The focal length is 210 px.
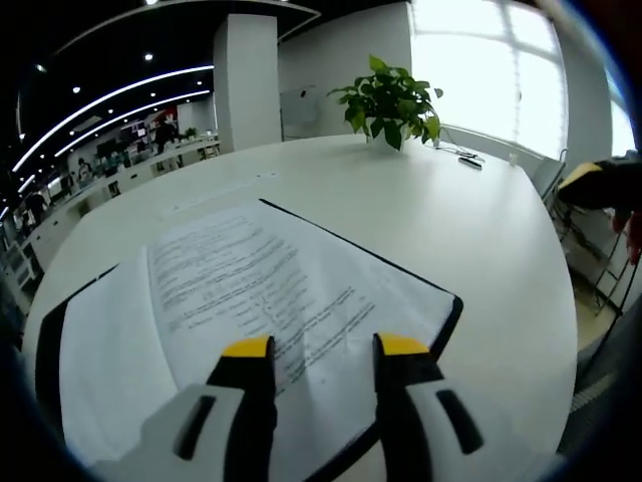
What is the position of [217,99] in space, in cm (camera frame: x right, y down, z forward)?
(-146.5, -195.0, 216.3)

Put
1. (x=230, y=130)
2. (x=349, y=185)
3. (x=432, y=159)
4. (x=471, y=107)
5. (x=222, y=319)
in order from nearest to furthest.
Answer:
(x=222, y=319) < (x=349, y=185) < (x=432, y=159) < (x=471, y=107) < (x=230, y=130)

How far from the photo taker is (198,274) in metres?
0.168

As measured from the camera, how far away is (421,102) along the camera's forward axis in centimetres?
56.2

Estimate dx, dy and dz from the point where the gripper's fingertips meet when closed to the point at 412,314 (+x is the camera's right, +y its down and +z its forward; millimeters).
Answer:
(57, -9, 12)

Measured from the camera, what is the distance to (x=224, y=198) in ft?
1.157

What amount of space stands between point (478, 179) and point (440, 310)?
562 mm

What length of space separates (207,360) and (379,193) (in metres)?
0.333

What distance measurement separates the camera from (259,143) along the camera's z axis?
8.315 feet

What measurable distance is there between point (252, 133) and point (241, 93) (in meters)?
0.574

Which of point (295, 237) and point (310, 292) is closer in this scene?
point (310, 292)

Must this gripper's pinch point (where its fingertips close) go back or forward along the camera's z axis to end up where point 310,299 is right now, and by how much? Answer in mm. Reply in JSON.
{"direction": "forward", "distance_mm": 30}

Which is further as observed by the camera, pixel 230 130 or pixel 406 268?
pixel 230 130

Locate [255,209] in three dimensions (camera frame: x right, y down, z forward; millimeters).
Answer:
(-94, -44, 281)

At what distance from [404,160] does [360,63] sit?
2.409 meters

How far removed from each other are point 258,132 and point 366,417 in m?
2.962

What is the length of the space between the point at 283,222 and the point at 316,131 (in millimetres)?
3072

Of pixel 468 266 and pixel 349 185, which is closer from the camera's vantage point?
pixel 468 266

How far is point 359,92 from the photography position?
63.7 cm

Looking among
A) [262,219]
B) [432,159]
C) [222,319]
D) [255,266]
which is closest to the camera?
[222,319]

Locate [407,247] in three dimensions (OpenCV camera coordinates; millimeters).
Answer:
(90, 7, 214)

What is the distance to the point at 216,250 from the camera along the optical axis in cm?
19.9

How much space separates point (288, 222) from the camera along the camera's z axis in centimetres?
24.4

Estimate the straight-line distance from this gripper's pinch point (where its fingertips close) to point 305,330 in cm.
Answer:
1.7

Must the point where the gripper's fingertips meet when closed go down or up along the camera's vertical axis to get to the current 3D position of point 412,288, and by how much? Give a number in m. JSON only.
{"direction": "up", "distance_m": 0.022}

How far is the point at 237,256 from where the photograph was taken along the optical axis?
190 mm

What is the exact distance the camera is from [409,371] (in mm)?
64
